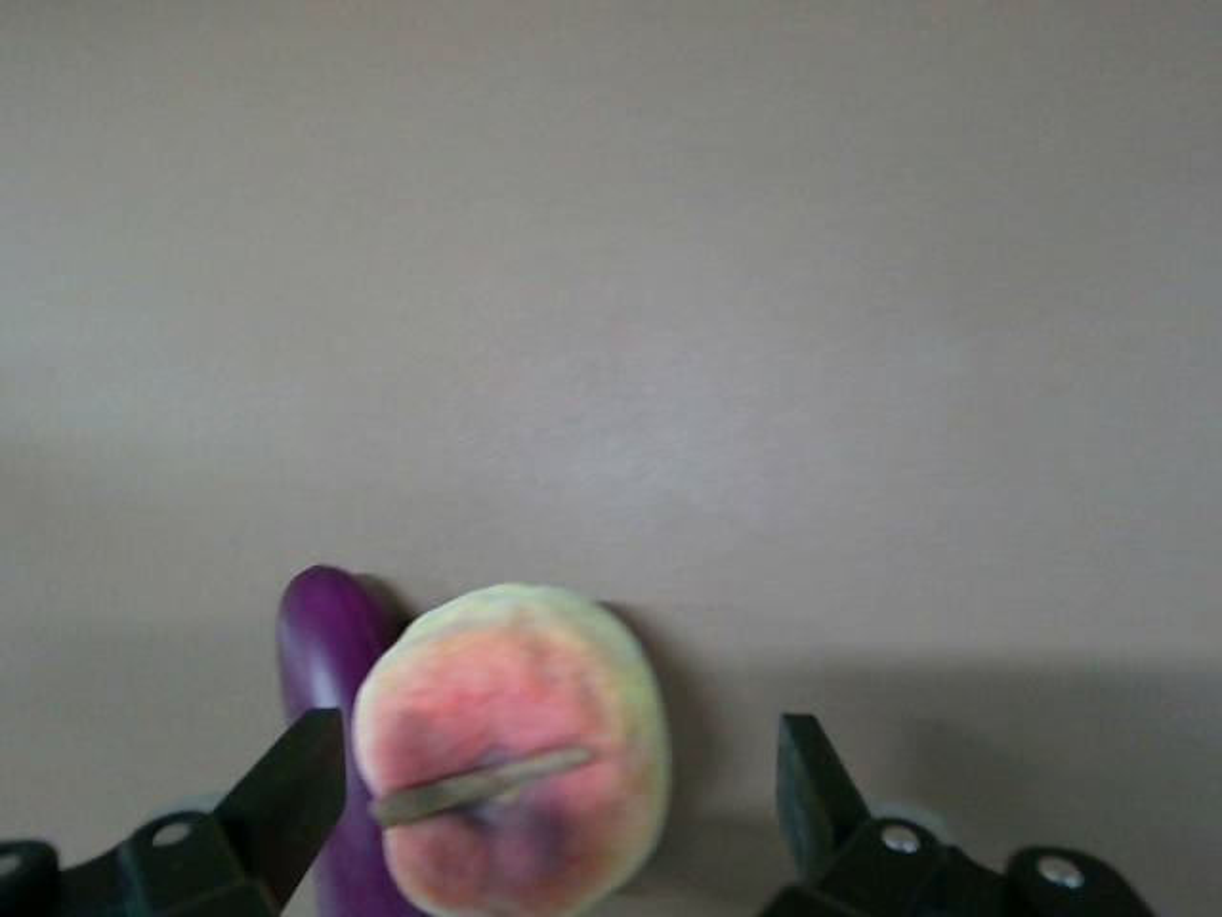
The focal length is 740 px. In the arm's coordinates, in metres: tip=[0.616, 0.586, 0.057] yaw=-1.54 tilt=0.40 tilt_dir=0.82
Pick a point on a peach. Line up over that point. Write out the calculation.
Peach: pixel (512, 746)
Spot straight below the gripper: (567, 730)
Gap right in the image: about -0.011 m
Gap up in the image: about -0.004 m
Image right, in the arm's axes = (cos(yaw), sin(yaw)) = (cos(-1.54), sin(-1.54)) = (0.031, -1.000)
Image up, in the arm's axes = (-sin(yaw), cos(yaw)) = (1.000, 0.031)
Move = gap right * image right + gap up * image up = -0.011 * (0.031, -1.000) + (-0.004) * (1.000, 0.031) = (-0.004, 0.011) m
New position = tip + move = (0.616, 0.586) + (-0.004, 0.011) = (0.612, 0.597) m
Distance to move = sqrt((-0.004)^2 + 0.011^2) = 0.012 m
Lined up already (within 0.02 m)? 0.012 < 0.02, so yes
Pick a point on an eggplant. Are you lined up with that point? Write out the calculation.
Eggplant: pixel (321, 650)
Spot straight below the gripper: (567, 730)
Gap right in the image: about -0.086 m
Gap up in the image: about 0.014 m
Image right, in the arm's axes = (cos(yaw), sin(yaw)) = (cos(-1.54), sin(-1.54)) = (0.031, -1.000)
Image up, in the arm's axes = (-sin(yaw), cos(yaw)) = (1.000, 0.031)
Move = gap right * image right + gap up * image up = -0.086 * (0.031, -1.000) + 0.014 * (1.000, 0.031) = (0.011, 0.086) m
New position = tip + move = (0.616, 0.586) + (0.011, 0.086) = (0.627, 0.672) m
Distance to move = sqrt(0.011^2 + 0.086^2) = 0.087 m
Lined up (within 0.02 m)? 0.087 >= 0.02, so no
